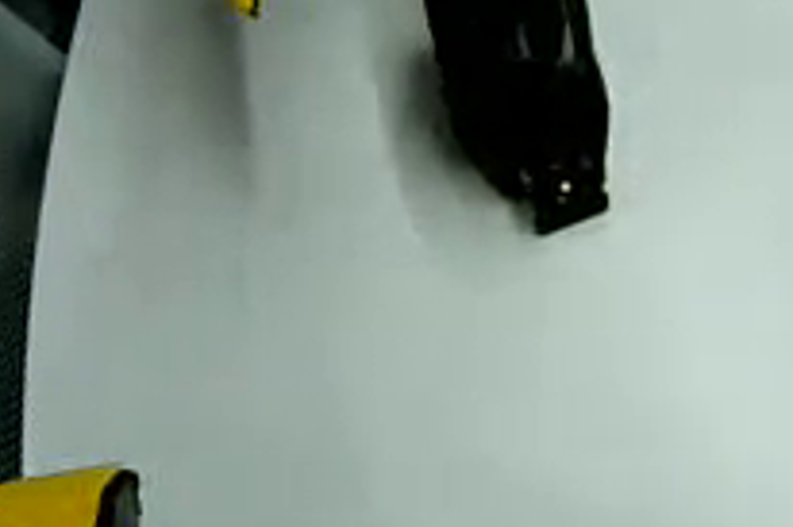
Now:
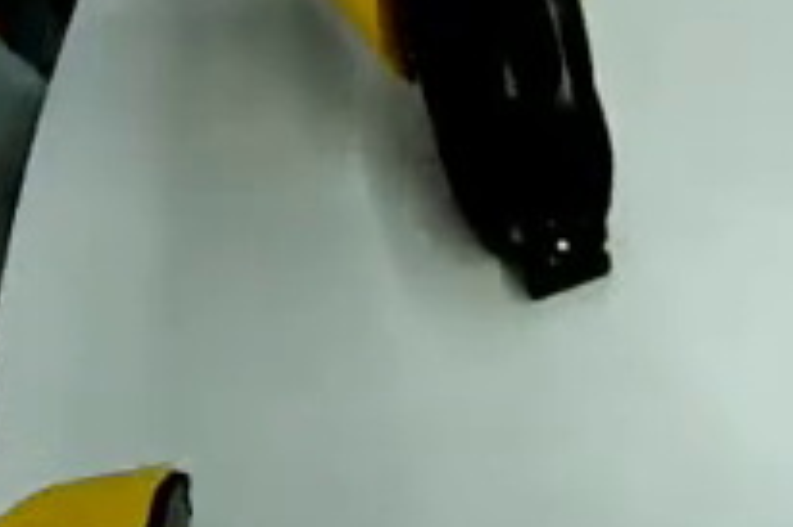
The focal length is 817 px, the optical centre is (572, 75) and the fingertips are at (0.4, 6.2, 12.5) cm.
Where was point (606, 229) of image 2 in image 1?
[605, 173]
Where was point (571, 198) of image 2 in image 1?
[574, 146]
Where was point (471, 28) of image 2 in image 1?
out of view
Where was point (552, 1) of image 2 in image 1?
out of view
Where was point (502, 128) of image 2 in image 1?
[510, 88]
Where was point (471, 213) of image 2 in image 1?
[484, 166]
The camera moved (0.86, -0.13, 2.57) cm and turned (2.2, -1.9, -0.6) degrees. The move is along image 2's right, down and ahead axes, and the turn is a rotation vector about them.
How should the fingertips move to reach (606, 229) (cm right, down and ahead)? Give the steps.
In image 1: (605, 173)
Lens distortion: small
Without the rotation = (605, 173) rotated by (-2.2, 1.9, 0.6) degrees = (631, 206)
Parallax in x = 631 - 606 = 25 px
Pixels from centre = 631 - 572 = 59 px
Depth = (focal length · move right - pixels from centre · move ahead) / parallax = (817 · 0.86 - 59 · 2.57) / 25 = (702.62 - 151.63) / 25 = 550.99 / 25 = 22.0 cm
Right of the camera = (x - centre x) · depth / focal length = (606 - 572) · 22.0 / 817 = 0.9 cm
Down from the camera = (y - centre y) · depth / focal length = (229 - 75) · 22.0 / 817 = 4.1 cm
Offset = (right, down, depth) - fingertips = (0.9, 4.1, 22.0) - (0.4, 6.2, 12.5) = (0.5, -2.1, 9.5) cm
Would closing now pinch that exact spot? no
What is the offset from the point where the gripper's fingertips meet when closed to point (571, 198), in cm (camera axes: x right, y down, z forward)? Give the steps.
In image 1: (574, 146)
Lens distortion: small
Without the rotation = (574, 146) rotated by (-2.2, 1.9, 0.6) degrees = (600, 178)
Parallax in x = 600 - 571 = 29 px
Pixels from centre = 600 - 572 = 28 px
Depth = (focal length · move right - pixels from centre · move ahead) / parallax = (817 · 0.86 - 28 · 2.57) / 29 = (702.62 - 71.96) / 29 = 630.66 / 29 = 21.7 cm
Right of the camera = (x - centre x) · depth / focal length = (571 - 572) · 21.7 / 817 = 0.0 cm
Down from the camera = (y - centre y) · depth / focal length = (198 - 75) · 21.7 / 817 = 3.3 cm
Offset = (right, down, depth) - fingertips = (0.0, 3.3, 21.7) - (0.4, 6.2, 12.5) = (-0.4, -2.9, 9.2) cm
Would closing now pinch that exact spot? no
